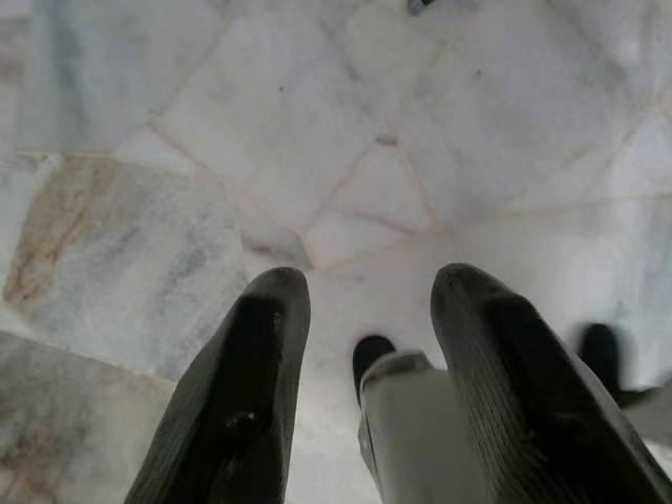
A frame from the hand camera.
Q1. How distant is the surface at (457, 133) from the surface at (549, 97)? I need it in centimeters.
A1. 15.8 centimeters

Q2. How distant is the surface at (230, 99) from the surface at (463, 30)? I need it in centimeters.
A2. 40.0 centimeters

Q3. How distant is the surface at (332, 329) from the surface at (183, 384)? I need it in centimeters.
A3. 60.1 centimeters

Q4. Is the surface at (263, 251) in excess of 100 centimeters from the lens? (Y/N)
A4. N

